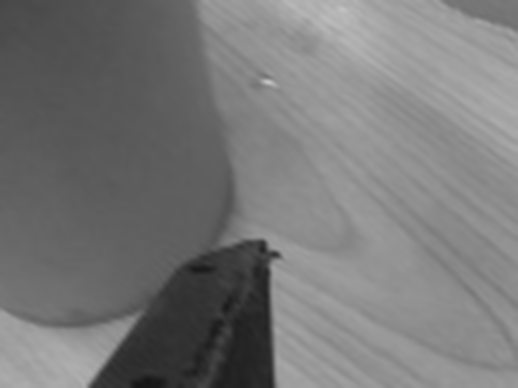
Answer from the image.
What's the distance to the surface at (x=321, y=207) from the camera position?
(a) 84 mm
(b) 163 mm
(b)
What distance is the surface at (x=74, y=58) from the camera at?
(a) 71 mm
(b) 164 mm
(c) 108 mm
(c)
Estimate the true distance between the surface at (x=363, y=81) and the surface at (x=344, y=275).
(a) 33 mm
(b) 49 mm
(b)
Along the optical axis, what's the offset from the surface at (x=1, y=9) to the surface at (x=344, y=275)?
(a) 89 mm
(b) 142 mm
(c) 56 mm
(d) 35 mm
(c)
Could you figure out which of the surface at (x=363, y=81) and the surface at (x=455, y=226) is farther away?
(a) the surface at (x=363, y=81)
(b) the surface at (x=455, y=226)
(a)
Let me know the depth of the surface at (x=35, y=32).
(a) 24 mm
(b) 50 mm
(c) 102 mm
(c)
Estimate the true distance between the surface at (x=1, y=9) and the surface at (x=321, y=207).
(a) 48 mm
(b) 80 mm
(b)
